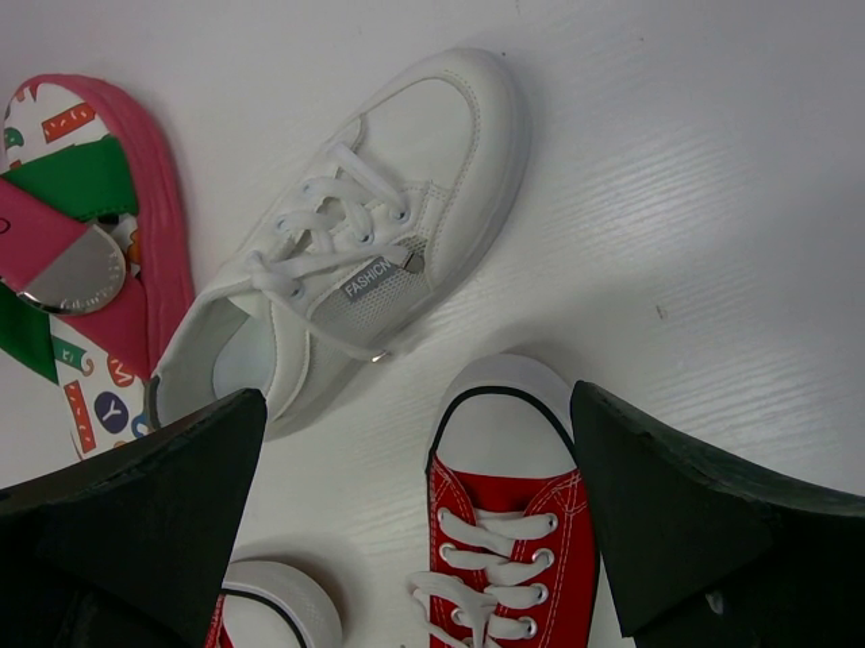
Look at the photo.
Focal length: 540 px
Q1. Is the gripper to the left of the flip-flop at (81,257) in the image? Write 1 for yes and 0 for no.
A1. 0

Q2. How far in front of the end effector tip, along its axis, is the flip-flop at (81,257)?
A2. roughly 12.7 cm

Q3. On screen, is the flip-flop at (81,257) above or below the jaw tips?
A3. above

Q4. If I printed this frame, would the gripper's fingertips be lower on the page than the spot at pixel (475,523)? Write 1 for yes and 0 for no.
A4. 0

